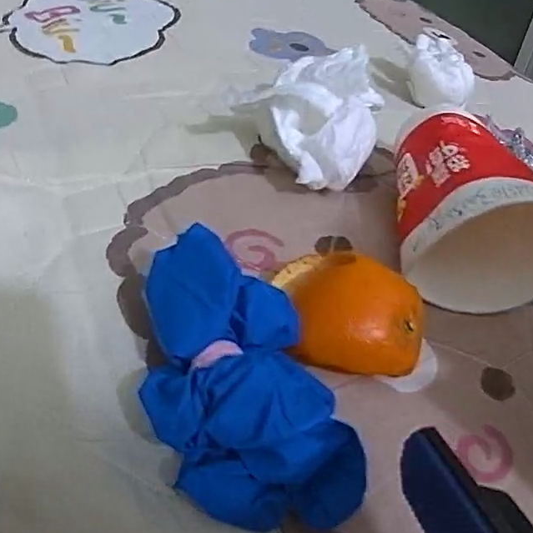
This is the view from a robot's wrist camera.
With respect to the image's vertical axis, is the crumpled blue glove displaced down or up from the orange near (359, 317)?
Down
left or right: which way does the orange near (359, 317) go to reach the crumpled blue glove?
Left
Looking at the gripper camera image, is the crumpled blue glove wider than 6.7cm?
Nope
